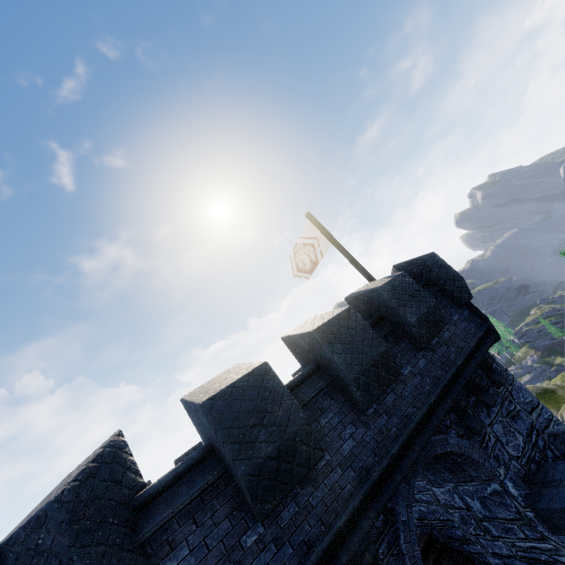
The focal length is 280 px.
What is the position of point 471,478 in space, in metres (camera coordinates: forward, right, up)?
(6.60, 4.43, -4.57)

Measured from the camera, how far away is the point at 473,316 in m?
8.57

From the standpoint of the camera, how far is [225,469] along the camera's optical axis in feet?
14.1

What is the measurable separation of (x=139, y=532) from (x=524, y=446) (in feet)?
27.7

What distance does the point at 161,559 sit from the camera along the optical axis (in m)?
3.58

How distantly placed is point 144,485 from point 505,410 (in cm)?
851

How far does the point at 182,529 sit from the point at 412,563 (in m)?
3.87

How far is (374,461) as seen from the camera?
511cm

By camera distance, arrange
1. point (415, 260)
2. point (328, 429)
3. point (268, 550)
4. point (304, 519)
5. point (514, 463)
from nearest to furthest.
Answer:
point (268, 550) → point (304, 519) → point (328, 429) → point (514, 463) → point (415, 260)

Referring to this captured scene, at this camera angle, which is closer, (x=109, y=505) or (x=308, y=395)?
(x=109, y=505)

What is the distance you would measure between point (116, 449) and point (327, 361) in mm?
3818

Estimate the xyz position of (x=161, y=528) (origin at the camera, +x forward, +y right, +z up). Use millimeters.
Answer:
(3705, -1592, -3225)

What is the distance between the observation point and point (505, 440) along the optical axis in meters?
6.82

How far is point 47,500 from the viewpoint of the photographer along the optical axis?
3486mm

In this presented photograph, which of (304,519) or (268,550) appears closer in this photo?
(268,550)

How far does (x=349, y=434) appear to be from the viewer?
526cm

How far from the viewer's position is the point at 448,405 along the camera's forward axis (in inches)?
252

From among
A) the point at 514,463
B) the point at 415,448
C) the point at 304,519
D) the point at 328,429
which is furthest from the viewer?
the point at 514,463

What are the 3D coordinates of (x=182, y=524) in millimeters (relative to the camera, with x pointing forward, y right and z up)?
(3834, -1360, -3289)

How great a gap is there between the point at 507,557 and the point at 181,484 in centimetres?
804

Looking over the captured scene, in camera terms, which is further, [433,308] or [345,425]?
[433,308]

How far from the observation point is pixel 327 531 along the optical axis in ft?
14.0

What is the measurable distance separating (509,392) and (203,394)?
27.2 feet
